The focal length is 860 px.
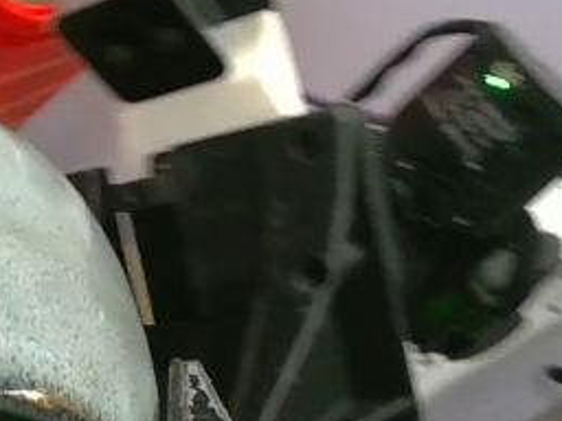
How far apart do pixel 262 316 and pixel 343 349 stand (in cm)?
2.9

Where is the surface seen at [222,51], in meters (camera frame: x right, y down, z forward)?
(-0.018, -0.047, 0.256)

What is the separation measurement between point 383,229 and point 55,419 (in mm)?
138

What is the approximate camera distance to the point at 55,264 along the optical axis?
0.368ft

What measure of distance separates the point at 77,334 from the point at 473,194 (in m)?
0.21

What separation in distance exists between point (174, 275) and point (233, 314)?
3.0cm

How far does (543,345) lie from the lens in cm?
84.1

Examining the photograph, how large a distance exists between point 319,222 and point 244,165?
1.46 inches

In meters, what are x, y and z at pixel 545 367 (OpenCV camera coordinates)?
(0.251, 0.151, 0.847)

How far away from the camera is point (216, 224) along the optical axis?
24.3 centimetres

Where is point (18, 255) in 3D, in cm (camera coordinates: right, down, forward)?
(-3.4, 0.6, 10.6)

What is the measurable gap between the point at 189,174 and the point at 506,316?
0.17 meters

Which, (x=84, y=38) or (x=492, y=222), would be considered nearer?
(x=84, y=38)

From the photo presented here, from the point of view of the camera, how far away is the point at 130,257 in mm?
266

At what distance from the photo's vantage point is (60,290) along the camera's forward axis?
10.8cm

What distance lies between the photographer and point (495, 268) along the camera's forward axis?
0.34 metres

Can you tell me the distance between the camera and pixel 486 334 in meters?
0.36

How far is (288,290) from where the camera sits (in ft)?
0.67

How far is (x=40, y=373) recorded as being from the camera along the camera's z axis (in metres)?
0.10
